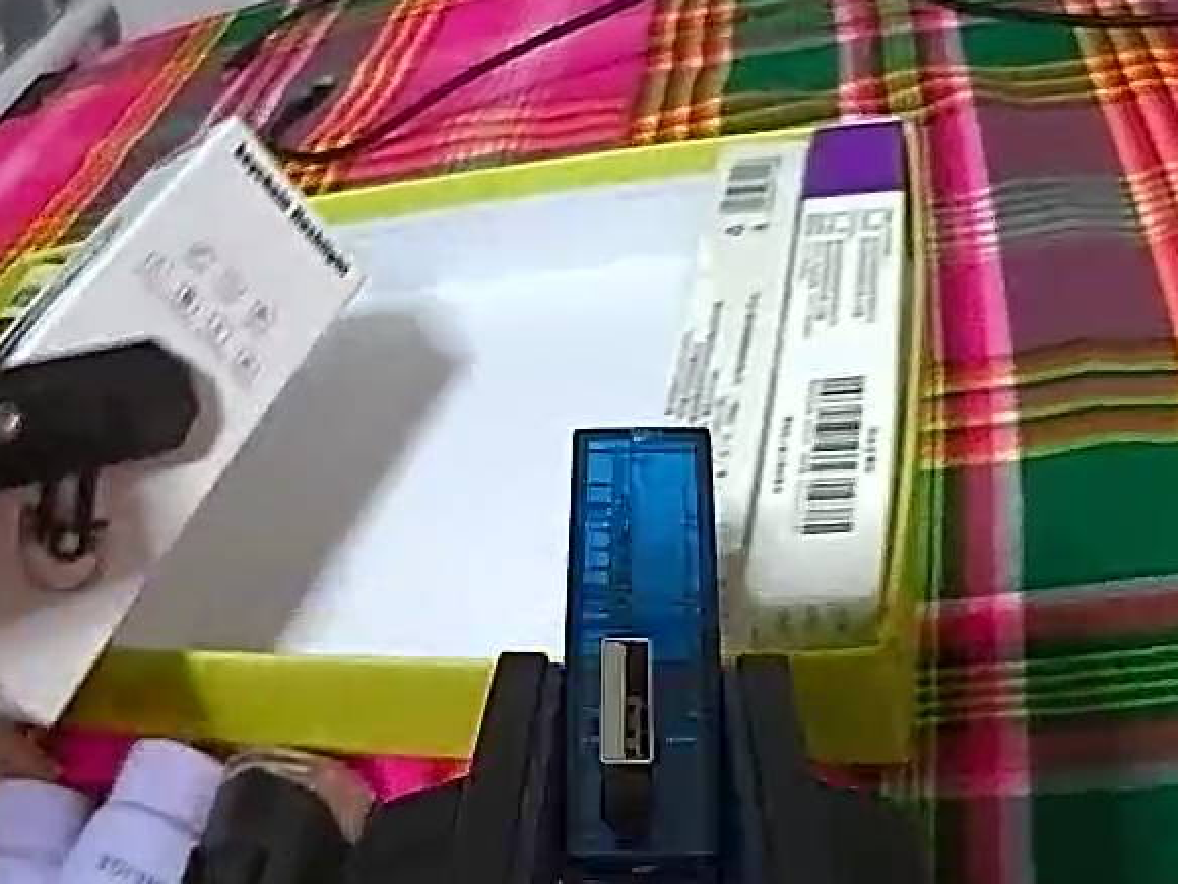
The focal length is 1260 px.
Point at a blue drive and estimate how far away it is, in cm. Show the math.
Location: (646, 565)
Opposite edges: (565, 679), (721, 677)
Size in the image = √((721 - 565)² + (679 - 677)²) = 156 px
Actual size ≈ 1.5 cm
Distance = focal length · actual size / size in the image = 1260 · 1.5 / 156 = 12.1 cm
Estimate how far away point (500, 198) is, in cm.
31.9
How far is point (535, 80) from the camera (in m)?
0.430
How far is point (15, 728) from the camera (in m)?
0.223
